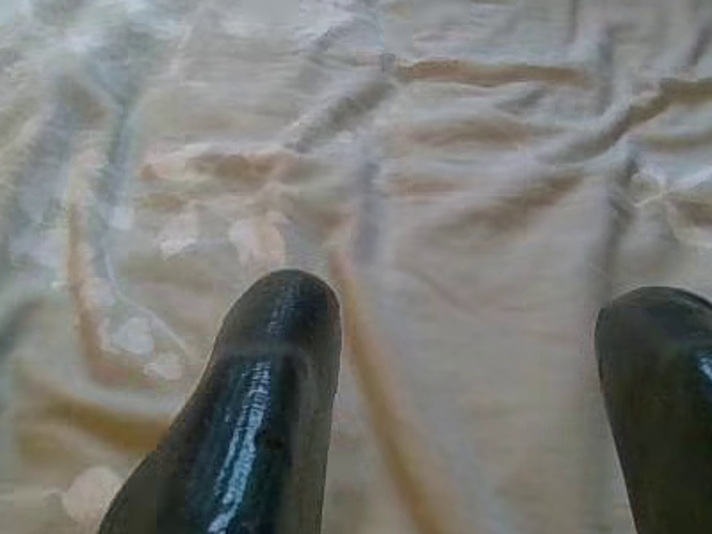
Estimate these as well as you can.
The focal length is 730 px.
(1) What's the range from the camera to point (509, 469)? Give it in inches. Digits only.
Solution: 10.9
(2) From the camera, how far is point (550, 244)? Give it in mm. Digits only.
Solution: 353
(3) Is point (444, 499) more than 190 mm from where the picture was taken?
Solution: yes
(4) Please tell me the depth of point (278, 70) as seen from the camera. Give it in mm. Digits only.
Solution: 447
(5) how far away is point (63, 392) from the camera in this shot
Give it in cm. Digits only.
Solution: 30.3
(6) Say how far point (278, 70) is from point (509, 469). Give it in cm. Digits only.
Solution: 28.4
